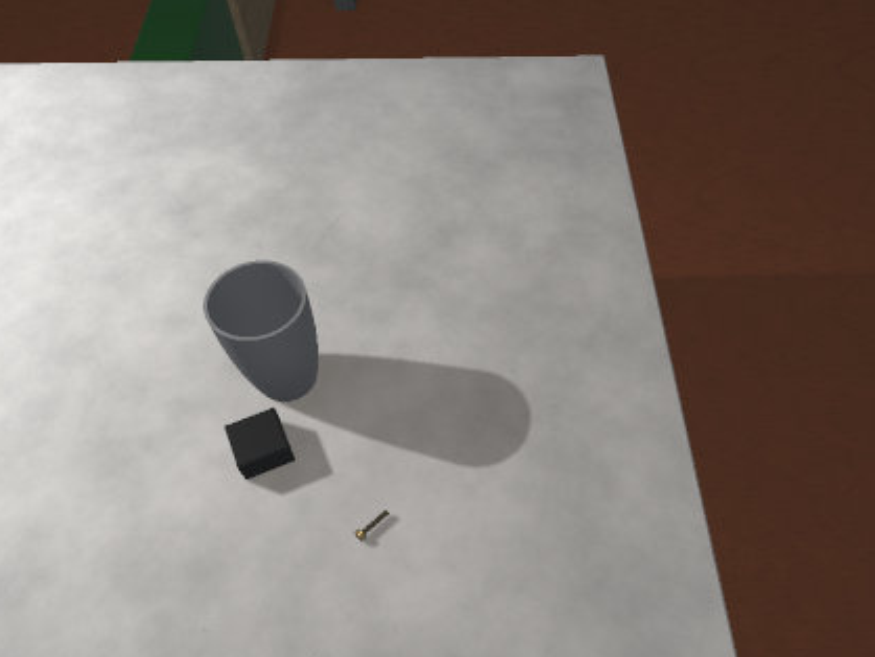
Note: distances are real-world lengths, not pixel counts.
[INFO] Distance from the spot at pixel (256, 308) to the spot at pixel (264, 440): 9.1 centimetres
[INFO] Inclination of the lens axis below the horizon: 54°
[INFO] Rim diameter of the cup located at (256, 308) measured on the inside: 5.7 centimetres
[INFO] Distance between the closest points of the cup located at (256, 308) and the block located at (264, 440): 1.1 centimetres
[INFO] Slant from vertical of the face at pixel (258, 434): 90°
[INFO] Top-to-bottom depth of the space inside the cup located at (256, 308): 8.7 centimetres
